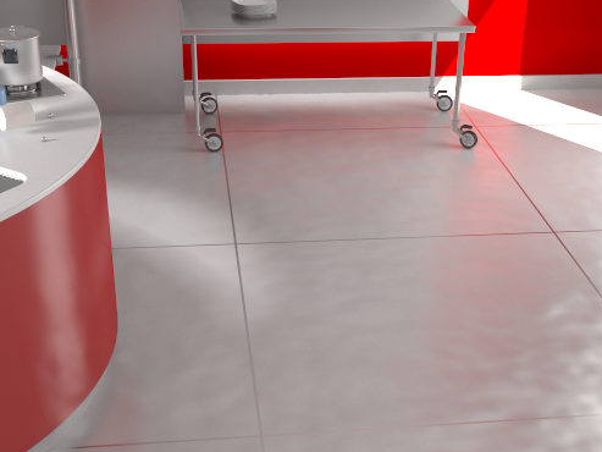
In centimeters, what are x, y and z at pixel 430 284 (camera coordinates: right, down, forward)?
(55, 25, 459)

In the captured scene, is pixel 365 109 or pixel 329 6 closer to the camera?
pixel 329 6

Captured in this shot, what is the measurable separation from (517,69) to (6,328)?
4.71 meters

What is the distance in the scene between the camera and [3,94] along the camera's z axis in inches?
144

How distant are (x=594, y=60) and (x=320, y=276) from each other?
10.9 feet

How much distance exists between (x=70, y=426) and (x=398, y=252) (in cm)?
183

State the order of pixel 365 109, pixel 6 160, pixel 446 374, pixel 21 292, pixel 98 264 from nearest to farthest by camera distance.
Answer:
pixel 21 292, pixel 6 160, pixel 98 264, pixel 446 374, pixel 365 109

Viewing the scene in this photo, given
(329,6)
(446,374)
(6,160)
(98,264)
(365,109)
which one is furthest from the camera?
(365,109)

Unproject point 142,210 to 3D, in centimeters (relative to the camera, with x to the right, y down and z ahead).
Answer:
(-76, -7, 526)

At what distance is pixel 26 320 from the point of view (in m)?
3.22

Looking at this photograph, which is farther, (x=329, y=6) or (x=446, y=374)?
(x=329, y=6)

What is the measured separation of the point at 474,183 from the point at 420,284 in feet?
3.93

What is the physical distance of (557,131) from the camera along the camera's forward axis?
21.0 feet

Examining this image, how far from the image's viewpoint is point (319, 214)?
5249mm

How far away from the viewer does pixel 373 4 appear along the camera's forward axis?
6238 mm

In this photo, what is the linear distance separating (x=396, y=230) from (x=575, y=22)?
2.66 m

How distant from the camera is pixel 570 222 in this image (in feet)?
17.0

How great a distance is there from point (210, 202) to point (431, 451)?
2.23 meters

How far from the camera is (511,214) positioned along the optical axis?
528cm

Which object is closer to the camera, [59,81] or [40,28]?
[59,81]

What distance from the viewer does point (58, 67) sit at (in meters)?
6.76

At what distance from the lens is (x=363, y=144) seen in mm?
6137

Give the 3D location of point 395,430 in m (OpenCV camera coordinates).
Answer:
(0.32, 0.69, 3.61)
